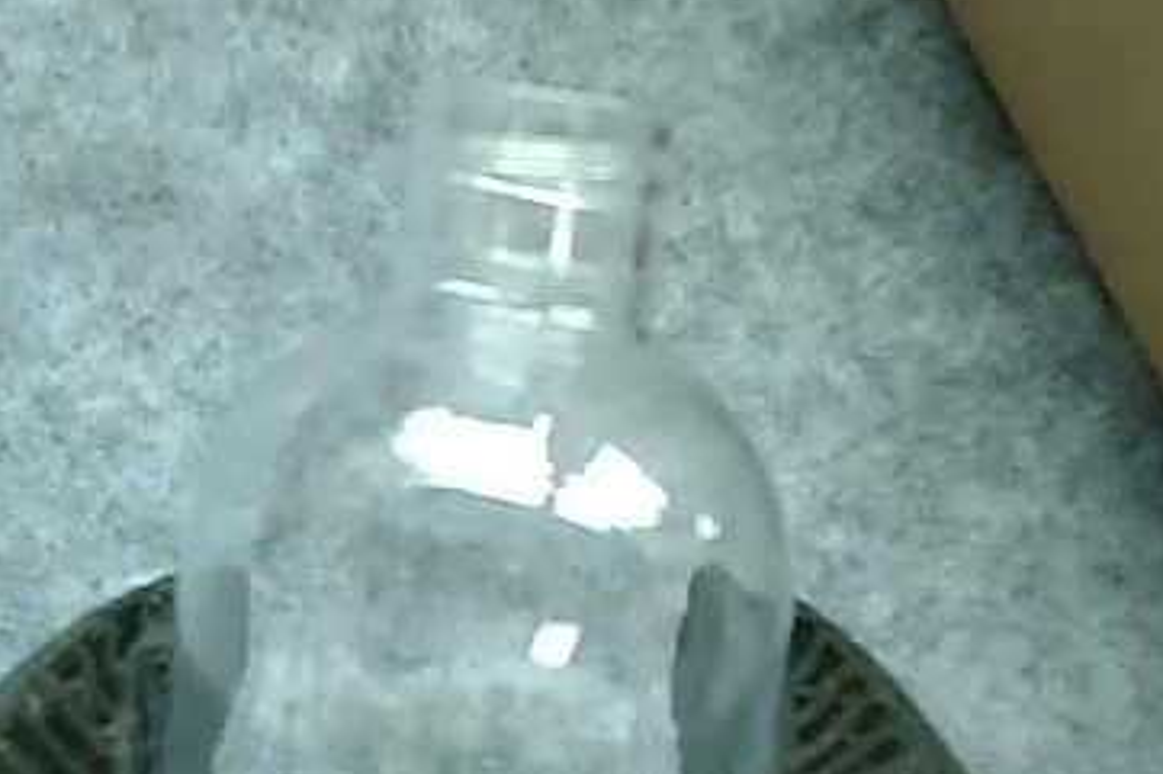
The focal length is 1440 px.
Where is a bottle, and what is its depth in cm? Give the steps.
Pixel: (461, 769)
Edges: (182, 575), (781, 652)
Span in the image = sqrt((781 - 182)^2 + (652 - 575)^2) = 604 px
Actual span: about 4.7 cm
Distance from the camera = focal length * actual span / span in the image = 1440 * 4.7 / 604 = 11.2 cm
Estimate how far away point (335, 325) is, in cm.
14.8
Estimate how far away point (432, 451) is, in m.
0.114
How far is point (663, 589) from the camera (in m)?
0.112
